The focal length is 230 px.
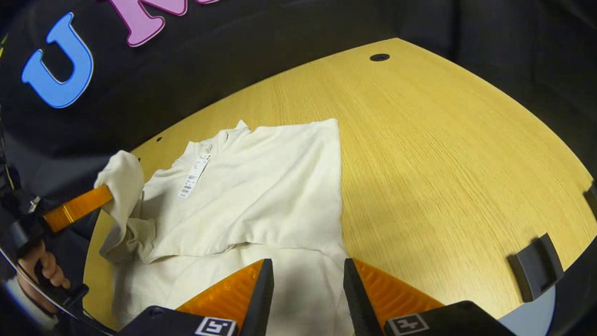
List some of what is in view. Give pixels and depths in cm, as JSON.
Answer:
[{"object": "garment", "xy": [255, 189], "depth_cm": 33.5}, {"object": "sleeve", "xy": [123, 185], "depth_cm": 28.9}]

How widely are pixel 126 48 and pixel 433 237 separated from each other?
0.784 meters

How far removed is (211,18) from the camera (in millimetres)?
430

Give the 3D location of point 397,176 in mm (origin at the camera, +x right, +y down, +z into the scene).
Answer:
(129, 12, 278)

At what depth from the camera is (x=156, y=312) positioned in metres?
0.064

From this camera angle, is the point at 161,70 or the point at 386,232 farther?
the point at 161,70

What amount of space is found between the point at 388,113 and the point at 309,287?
0.329 m

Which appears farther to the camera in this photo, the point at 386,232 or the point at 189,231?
the point at 189,231

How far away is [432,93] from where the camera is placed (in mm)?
357

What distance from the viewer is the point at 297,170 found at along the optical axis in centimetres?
31.0

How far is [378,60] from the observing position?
1.691ft

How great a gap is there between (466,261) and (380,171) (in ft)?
0.575

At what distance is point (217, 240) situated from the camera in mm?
274

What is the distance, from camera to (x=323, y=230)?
251 millimetres

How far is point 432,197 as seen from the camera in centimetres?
23.8

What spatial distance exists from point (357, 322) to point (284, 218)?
0.206 meters

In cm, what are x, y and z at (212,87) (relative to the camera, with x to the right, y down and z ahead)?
(-26.7, -28.4, 63.3)

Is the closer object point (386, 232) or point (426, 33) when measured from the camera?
point (386, 232)
